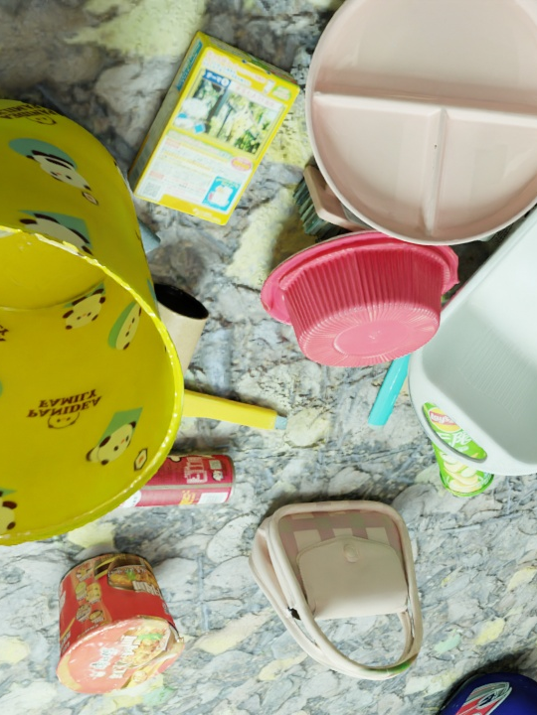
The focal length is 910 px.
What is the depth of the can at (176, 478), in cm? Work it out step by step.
Edge pixels: (121, 504), (228, 499)
True span: about 11.4 cm
Apparent span = sqrt((228 - 121)^2 + (504 - 499)^2) = 107 px
Distance from the camera = focal length * true span / apparent span = 910 * 11.4 / 107 = 97.0 cm
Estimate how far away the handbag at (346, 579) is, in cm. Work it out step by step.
Edge pixels: (346, 500), (346, 675)
True span: about 21.0 cm
Apparent span = 675 - 500 = 175 px
Distance from the camera = focal length * true span / apparent span = 910 * 21.0 / 175 = 109.2 cm
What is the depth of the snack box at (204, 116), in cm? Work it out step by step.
Edge pixels: (251, 55), (176, 210)
True span: about 14.0 cm
Apparent span = sqrt((251 - 176)^2 + (210 - 55)^2) = 172 px
Distance from the camera = focal length * true span / apparent span = 910 * 14.0 / 172 = 74.1 cm
